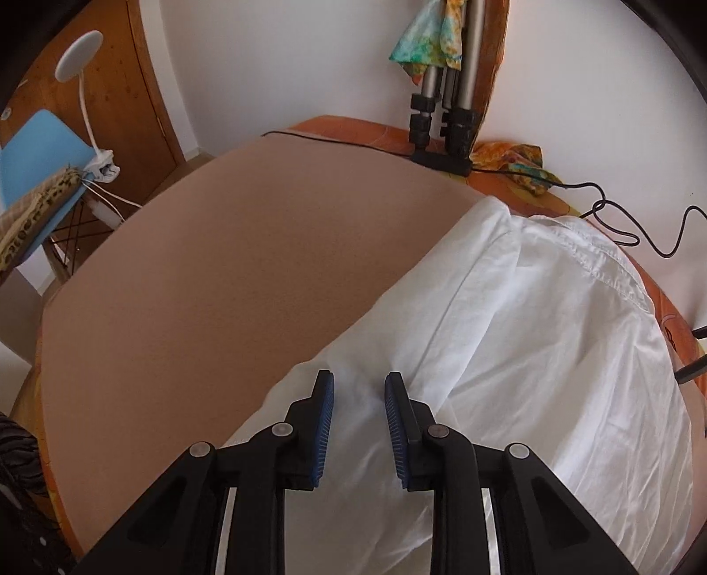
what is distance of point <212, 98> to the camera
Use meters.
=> approx. 0.605 meters
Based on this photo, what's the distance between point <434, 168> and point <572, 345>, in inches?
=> approx. 8.8 inches
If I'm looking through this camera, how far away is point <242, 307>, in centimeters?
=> approx. 18.1 centimeters
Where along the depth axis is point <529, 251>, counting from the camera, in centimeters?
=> approx. 17.7 centimeters
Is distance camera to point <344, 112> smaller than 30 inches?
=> yes
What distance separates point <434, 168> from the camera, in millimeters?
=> approx. 261 millimeters
